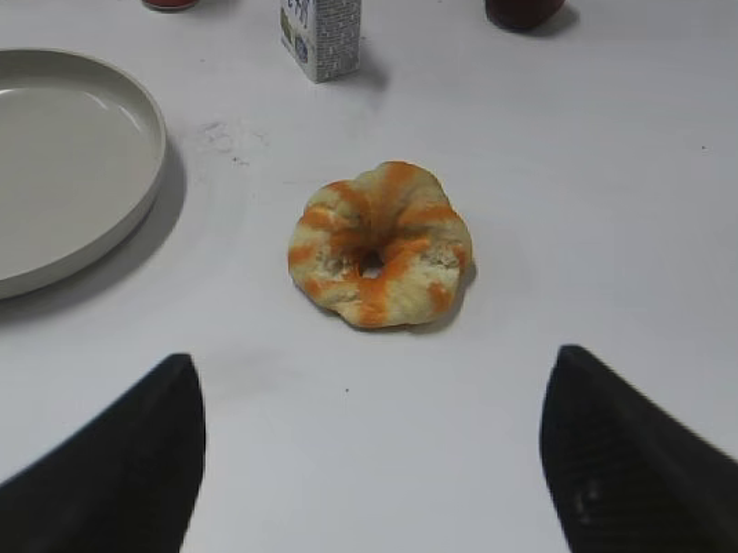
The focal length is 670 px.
I need to know: is the white table at (658, 207) over 70 centimeters from the camera?
No
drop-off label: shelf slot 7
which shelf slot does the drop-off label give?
The label gives shelf slot 7.
If you stretched a string from pixel (636, 305) straight to the white table at (658, 207), how long would it be (cm)? Number only.
9.5
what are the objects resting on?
They're on a plain white tabletop.
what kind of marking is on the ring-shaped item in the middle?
It has orange stripes over a pale yellow base.
What is the distance between pixel (719, 230) and pixel (455, 226), measured point to point (cm)? Number only.
19.9
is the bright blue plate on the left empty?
The plate on the left is light grey rather than blue, and the part in view is empty.
